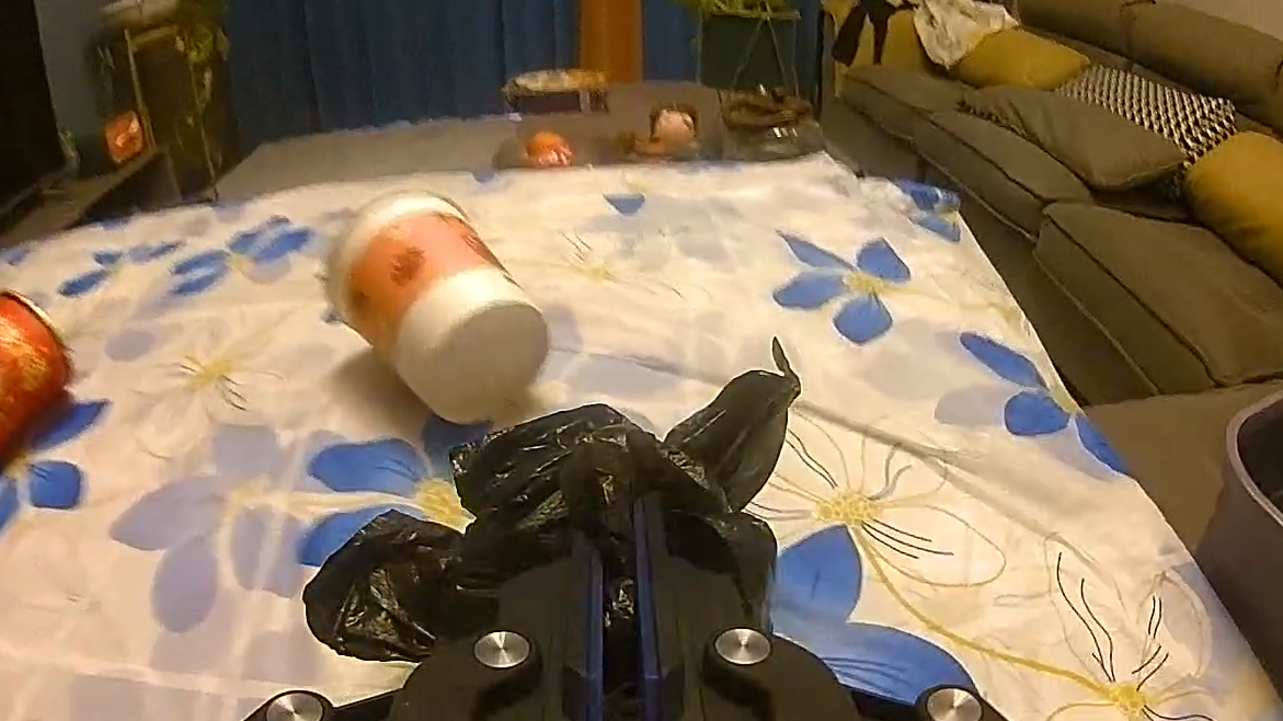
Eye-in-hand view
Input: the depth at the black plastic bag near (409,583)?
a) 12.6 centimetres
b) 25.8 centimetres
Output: a
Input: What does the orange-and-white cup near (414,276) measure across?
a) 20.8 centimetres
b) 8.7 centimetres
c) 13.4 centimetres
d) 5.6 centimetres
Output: d
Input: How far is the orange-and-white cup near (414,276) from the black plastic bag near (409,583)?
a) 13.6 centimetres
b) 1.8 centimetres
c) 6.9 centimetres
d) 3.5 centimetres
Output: a
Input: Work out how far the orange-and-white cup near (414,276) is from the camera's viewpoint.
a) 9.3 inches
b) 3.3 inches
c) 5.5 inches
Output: a
